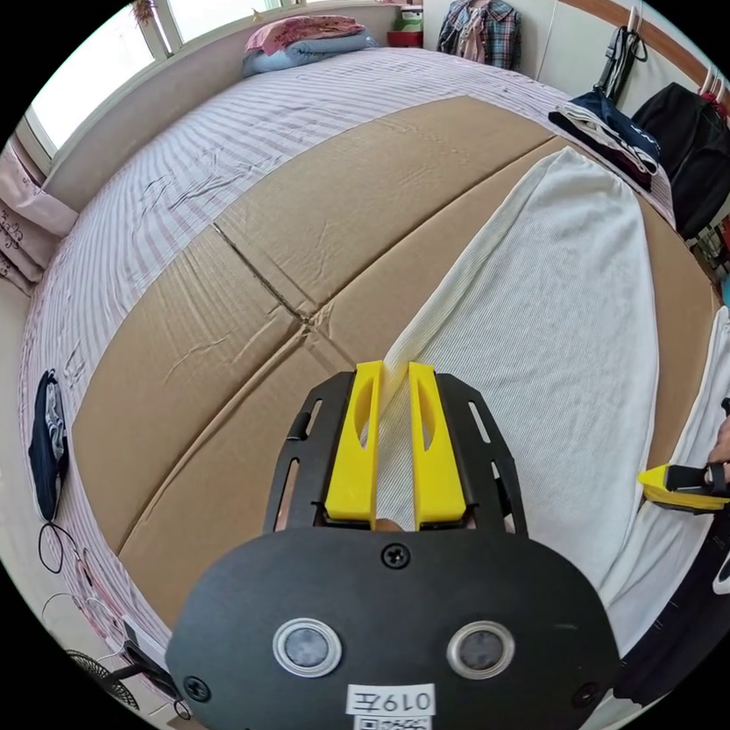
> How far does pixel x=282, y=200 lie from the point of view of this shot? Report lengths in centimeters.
33.5 cm.
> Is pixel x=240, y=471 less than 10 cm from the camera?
No.
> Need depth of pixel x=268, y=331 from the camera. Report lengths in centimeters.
27.6 cm.
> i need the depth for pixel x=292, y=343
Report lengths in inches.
10.6 in.
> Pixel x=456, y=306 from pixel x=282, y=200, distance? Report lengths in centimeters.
32.0 cm.
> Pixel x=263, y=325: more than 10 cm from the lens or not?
Yes.
